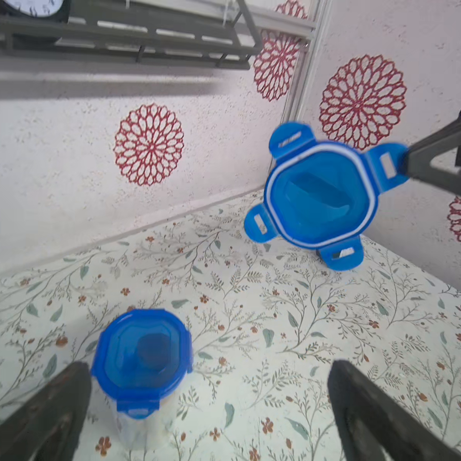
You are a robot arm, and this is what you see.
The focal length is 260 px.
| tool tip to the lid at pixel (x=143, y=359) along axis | 9.3 centimetres |
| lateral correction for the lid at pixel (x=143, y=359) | 6.5 centimetres to the left |
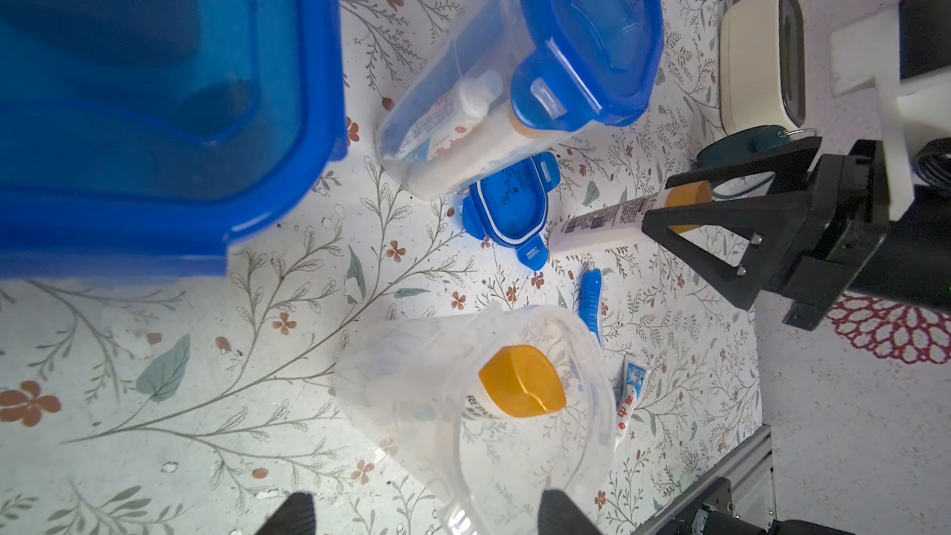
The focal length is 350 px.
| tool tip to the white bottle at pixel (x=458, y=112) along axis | 12.8 centimetres |
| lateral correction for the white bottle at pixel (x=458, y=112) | 1.1 centimetres to the right |
